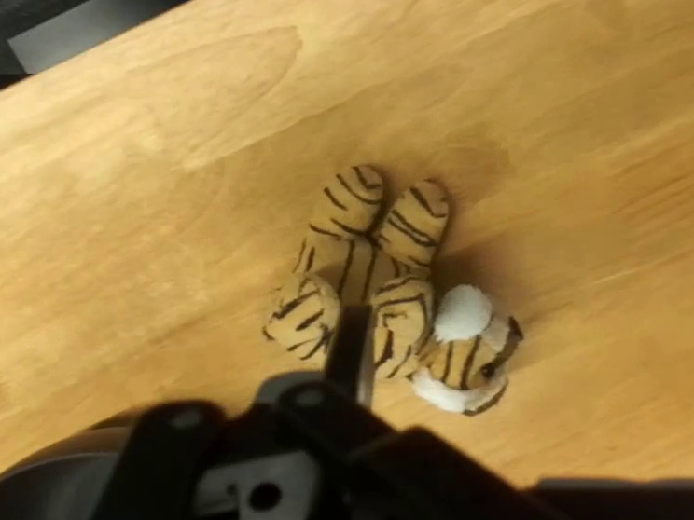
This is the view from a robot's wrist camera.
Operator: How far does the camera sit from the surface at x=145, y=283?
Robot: 37.3 cm.
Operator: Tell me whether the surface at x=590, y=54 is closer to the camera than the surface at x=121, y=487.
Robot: Nope.
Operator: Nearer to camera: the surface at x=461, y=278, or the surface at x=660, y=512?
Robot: The surface at x=660, y=512.
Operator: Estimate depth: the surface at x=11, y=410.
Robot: 39.5 cm.
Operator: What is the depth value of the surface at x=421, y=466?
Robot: 9.0 cm.
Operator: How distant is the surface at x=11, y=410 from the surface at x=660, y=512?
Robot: 38.2 cm.
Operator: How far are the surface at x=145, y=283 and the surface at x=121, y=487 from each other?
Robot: 28.7 cm.
